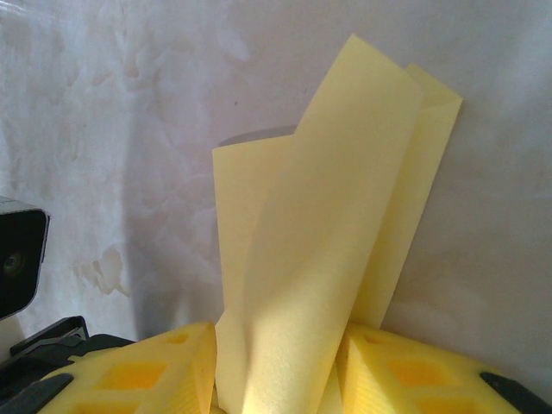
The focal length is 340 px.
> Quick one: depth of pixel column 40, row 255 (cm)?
14.0 centimeters
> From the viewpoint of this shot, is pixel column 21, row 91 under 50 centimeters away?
Yes
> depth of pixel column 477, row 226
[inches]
2.8 inches
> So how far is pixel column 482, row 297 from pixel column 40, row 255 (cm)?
15.8 centimeters
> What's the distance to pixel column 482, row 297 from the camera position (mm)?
71 millimeters
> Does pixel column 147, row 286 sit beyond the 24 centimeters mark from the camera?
No
